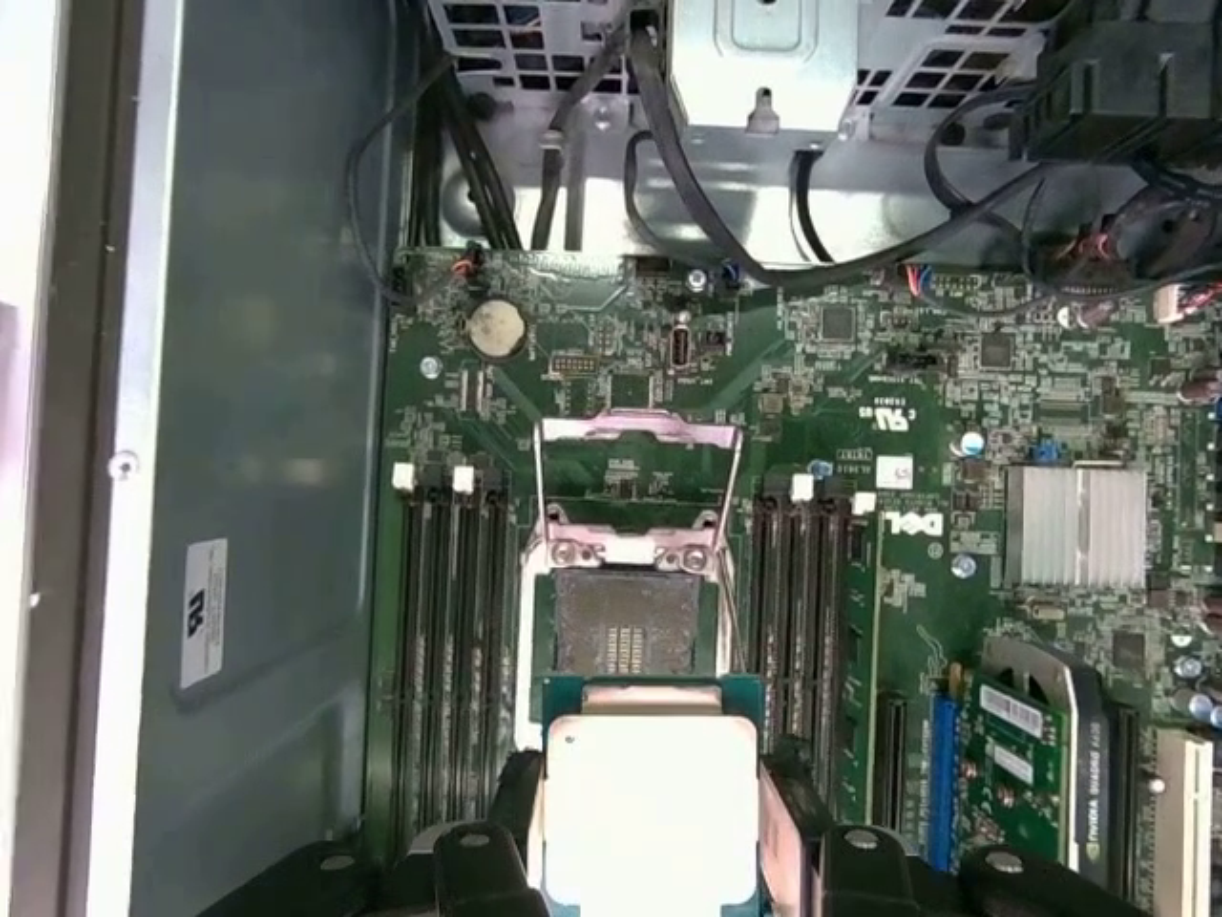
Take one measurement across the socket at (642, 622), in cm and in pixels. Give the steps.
Real span ≈ 5.2 cm
Opposite edges: (554, 622), (701, 622)
Span in the image = 701 - 554 = 147 px
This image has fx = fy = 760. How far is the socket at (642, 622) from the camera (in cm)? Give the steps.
Distance from the camera = focal length · real span / span in the image = 760 · 5.2 / 147 = 26.9 cm
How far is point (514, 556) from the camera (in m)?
0.271
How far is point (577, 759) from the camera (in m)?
0.151
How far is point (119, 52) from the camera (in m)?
0.125
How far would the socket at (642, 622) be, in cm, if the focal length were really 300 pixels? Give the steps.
Distance from the camera = focal length · real span / span in the image = 300 · 5.2 / 147 = 10.6 cm
